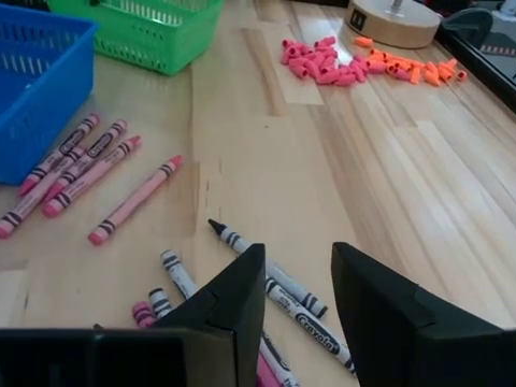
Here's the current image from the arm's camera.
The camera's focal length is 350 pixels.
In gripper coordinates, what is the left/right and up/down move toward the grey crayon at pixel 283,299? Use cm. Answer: left: 0.3 centimetres, then down: 7.0 centimetres
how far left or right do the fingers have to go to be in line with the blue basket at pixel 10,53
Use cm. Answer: left: 23.3 centimetres
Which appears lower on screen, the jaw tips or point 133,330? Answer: point 133,330
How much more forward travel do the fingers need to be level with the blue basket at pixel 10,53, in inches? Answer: 8.7 inches
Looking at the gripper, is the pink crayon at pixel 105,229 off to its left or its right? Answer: left
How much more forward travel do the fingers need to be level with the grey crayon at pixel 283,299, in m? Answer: 0.070 metres
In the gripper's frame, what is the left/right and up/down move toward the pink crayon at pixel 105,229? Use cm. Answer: left: 11.0 centimetres, then down: 3.8 centimetres
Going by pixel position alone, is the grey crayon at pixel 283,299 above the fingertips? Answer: no
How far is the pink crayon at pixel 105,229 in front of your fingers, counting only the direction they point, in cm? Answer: 9.4 centimetres
